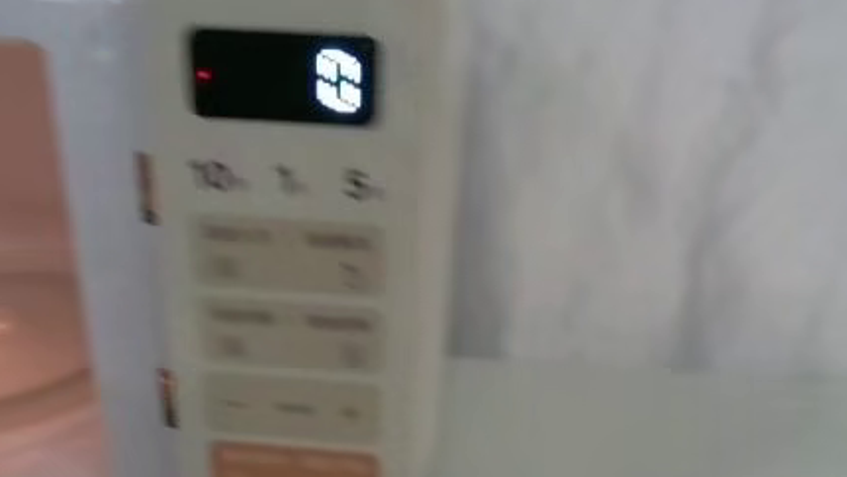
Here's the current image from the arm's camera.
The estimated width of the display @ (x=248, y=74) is 2.3cm.
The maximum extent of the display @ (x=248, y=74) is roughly 5.1cm.
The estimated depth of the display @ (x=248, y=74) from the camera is 21.1cm.
